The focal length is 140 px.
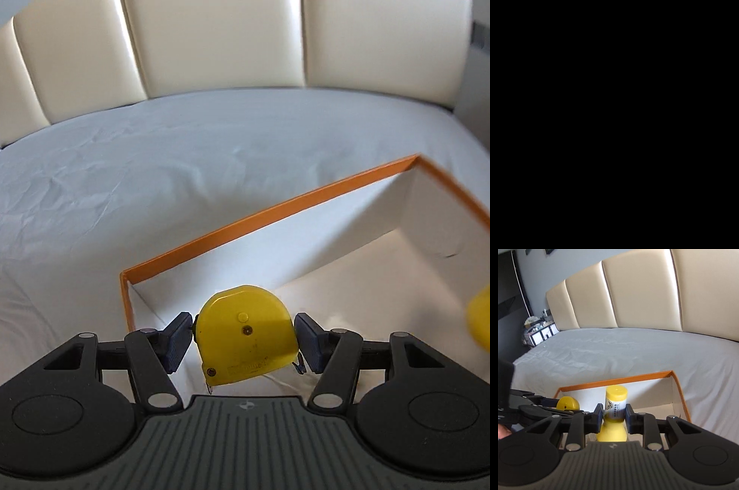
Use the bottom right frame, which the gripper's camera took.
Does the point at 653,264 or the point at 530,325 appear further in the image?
the point at 530,325

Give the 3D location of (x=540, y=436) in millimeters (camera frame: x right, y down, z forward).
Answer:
(-40, 34, 58)

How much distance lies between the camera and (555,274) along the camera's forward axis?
1.126 meters

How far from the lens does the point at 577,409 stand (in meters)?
0.237

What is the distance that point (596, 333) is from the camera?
40.33 inches

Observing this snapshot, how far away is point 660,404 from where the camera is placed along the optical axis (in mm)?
356

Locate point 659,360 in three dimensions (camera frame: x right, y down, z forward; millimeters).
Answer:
(163, -36, 546)

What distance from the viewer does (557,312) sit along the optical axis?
1334 mm

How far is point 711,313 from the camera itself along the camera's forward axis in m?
0.547

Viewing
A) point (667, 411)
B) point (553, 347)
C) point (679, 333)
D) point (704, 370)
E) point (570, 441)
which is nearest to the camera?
point (570, 441)

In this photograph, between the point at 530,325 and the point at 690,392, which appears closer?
the point at 690,392

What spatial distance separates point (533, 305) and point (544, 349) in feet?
4.209

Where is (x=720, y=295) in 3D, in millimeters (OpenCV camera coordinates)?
(489, -358, 460)

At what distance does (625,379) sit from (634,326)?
0.678 metres

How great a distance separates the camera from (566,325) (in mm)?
1381

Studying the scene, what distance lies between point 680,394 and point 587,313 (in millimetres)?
1075

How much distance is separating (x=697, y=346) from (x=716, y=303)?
254 mm

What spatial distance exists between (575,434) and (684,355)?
560 mm

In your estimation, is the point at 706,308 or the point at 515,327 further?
the point at 515,327

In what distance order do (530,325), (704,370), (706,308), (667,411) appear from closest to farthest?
1. (667,411)
2. (704,370)
3. (706,308)
4. (530,325)

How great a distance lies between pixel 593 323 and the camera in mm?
1129

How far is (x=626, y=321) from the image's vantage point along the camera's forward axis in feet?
3.026

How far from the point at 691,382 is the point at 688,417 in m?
0.260
